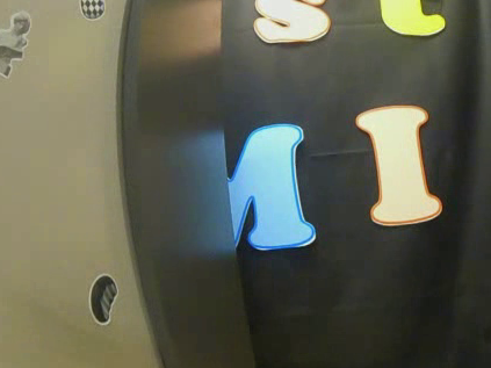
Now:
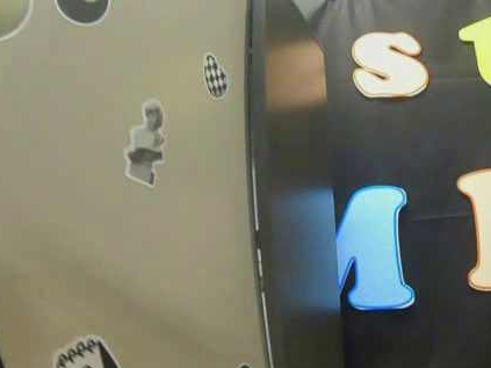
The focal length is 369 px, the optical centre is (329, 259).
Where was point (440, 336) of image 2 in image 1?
[346, 276]
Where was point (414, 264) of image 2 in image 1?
[314, 200]
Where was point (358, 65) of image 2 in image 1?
[259, 15]
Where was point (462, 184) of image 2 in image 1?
[361, 121]
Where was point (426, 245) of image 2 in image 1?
[325, 181]
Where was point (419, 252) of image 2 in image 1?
[318, 188]
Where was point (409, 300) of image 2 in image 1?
[310, 237]
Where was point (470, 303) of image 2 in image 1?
[375, 241]
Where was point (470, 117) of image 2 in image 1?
[372, 60]
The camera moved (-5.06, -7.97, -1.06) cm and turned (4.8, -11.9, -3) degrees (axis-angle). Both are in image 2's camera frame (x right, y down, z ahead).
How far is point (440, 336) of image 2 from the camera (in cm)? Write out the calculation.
In image 1: (346, 276)
Lens distortion: too large to triangulate
Depth by eye ≈ 77.6 cm
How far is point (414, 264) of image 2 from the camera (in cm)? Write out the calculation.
In image 1: (314, 200)
Lens distortion: too large to triangulate
Depth by eye ≈ 77.8 cm
